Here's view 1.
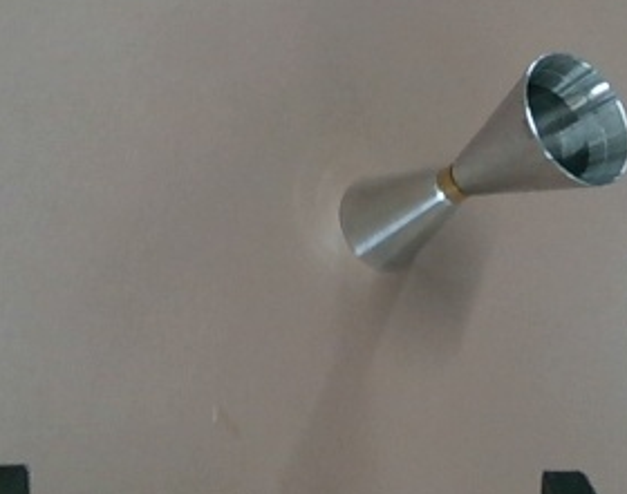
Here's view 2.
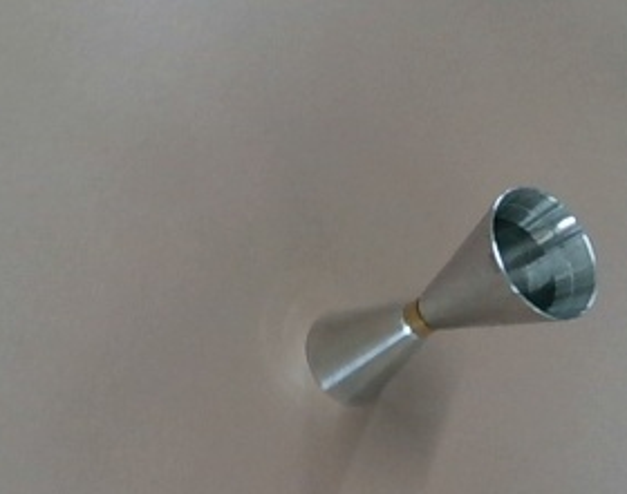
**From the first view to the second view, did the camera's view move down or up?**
up

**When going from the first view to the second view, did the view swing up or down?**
up

